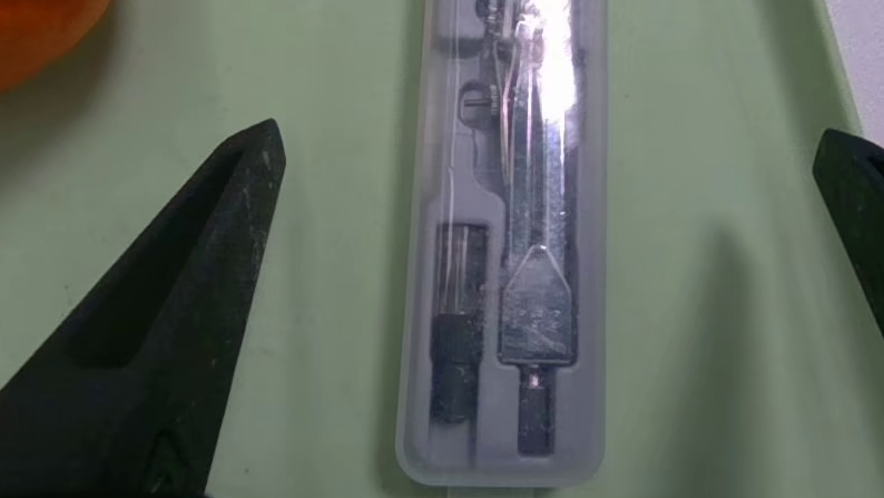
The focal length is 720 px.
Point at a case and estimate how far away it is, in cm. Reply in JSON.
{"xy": [502, 363], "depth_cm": 12.5}
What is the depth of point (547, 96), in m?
0.138
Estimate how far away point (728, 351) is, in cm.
14.5
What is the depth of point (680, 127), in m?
0.154
